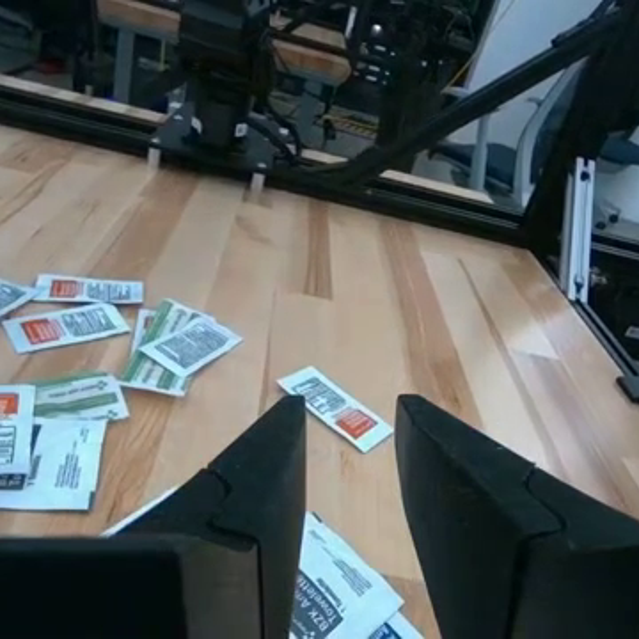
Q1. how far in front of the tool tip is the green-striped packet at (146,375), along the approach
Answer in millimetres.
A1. Approximately 180 millimetres.

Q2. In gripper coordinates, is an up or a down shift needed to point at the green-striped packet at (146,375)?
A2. Down.

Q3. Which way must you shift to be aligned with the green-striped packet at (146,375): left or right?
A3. Left.

